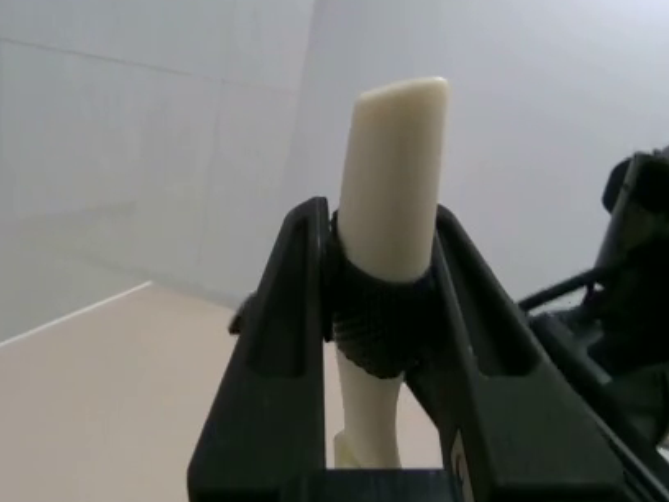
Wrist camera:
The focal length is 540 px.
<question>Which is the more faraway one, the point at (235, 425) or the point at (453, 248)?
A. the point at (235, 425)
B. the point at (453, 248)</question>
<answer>B</answer>
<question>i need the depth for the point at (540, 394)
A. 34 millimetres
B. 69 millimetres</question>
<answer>B</answer>
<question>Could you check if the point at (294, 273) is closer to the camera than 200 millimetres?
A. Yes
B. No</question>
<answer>A</answer>
